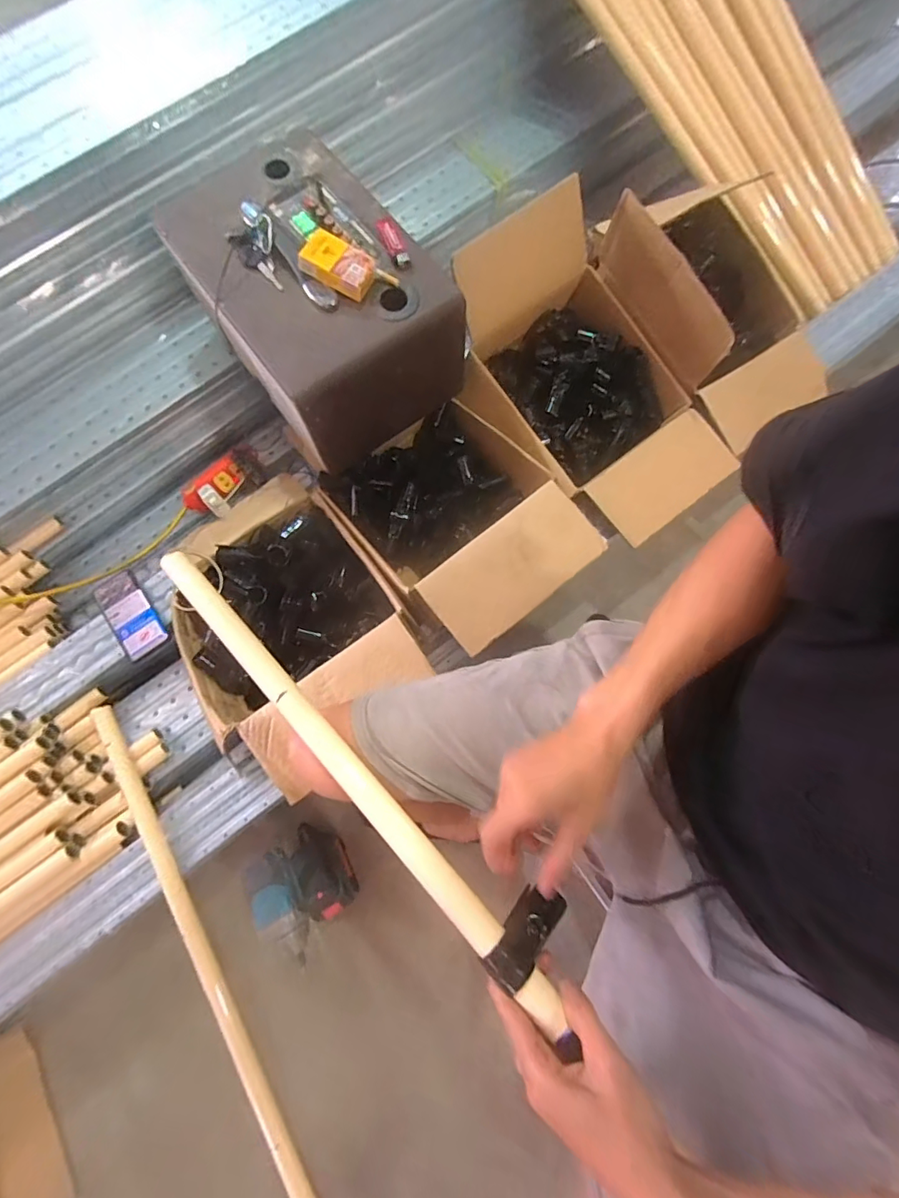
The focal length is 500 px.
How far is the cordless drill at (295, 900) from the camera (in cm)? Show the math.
Edge pixels: (340, 837), (259, 936)
True size ≈ 19.1 cm
Size in the image = √((340 - 259)² + (936 - 837)²) = 128 px
Distance = focal length × true size / size in the image = 500 × 19.1 / 128 = 74.6 cm
